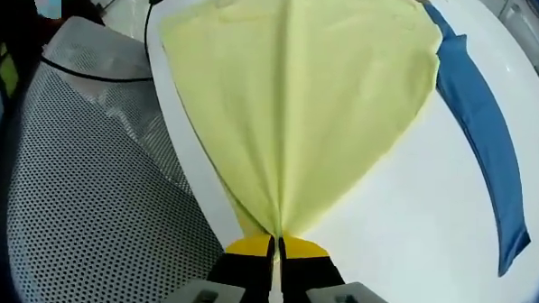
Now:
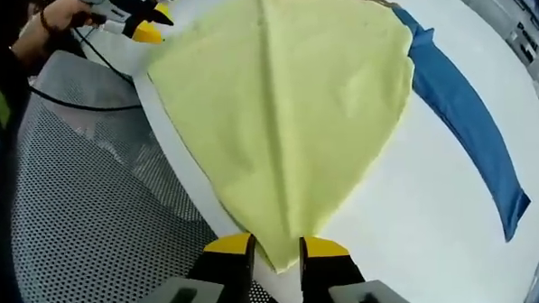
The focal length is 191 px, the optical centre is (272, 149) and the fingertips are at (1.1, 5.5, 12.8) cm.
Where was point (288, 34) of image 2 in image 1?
[311, 16]
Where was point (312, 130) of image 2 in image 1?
[322, 116]
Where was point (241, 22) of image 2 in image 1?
out of view
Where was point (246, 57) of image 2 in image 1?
[265, 34]
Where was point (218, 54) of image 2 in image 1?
[237, 28]
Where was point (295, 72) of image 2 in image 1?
[313, 55]
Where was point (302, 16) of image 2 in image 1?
[328, 1]
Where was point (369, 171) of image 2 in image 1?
[375, 169]
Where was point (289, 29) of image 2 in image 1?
[313, 12]
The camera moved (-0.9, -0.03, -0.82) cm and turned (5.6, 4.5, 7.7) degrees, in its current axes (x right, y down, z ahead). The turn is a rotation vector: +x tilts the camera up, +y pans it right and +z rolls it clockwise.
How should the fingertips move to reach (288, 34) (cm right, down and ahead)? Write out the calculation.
Same point in image 1: (311, 16)
Lens distortion: too large to triangulate
Depth: about 20.2 cm
Right of the camera: about 1.9 cm
Down from the camera: about -14.0 cm
Offset = (right, down, depth) - fingertips = (1.9, -14.0, 20.2) - (1.1, 5.5, 12.8) = (0.8, -19.5, 7.4) cm
Between the fingers? no
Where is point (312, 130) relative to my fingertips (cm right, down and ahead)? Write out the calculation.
Same point in image 1: (322, 116)
Lens distortion: small
Without the rotation = (322, 116) rotated by (-5.6, -4.5, -7.7) degrees = (302, 130)
Shift in x = 302 - 312 = -10 px
Pixels from centre = 302 - 272 = 30 px
Depth = (focal length * move right - pixels from centre * move ahead) / shift = (191 * (-0.9) - 30 * (-0.82)) / (-10) = (-171.9 - (-24.6)) / (-10) = -147.3 / (-10) = 14.7 cm
Right of the camera = (x - centre x) * depth / focal length = (312 - 272) * 14.7 / 191 = 3.1 cm
Down from the camera = (y - centre y) * depth / focal length = (130 - 149) * 14.7 / 191 = -1.5 cm
Offset = (right, down, depth) - fingertips = (3.1, -1.5, 14.7) - (1.1, 5.5, 12.8) = (2.0, -7.0, 1.9) cm
Between the fingers? no
